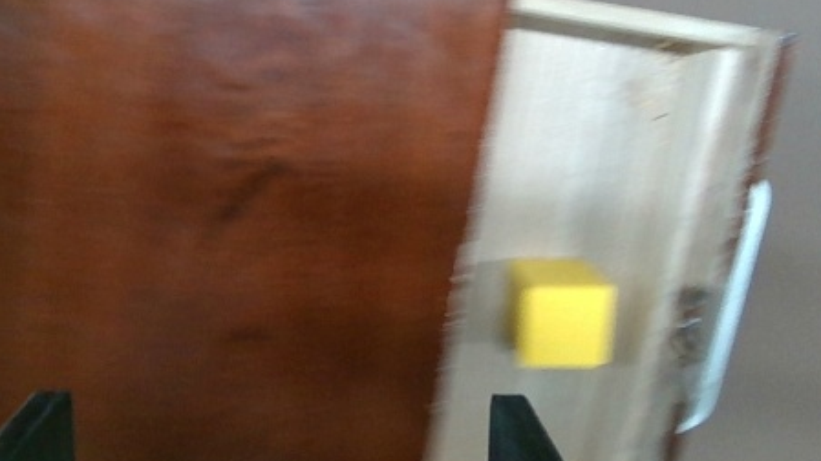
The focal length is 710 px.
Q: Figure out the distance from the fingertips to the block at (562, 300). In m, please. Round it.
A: 0.28 m
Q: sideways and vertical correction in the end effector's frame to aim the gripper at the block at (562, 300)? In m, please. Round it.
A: 0.14 m right and 0.05 m down
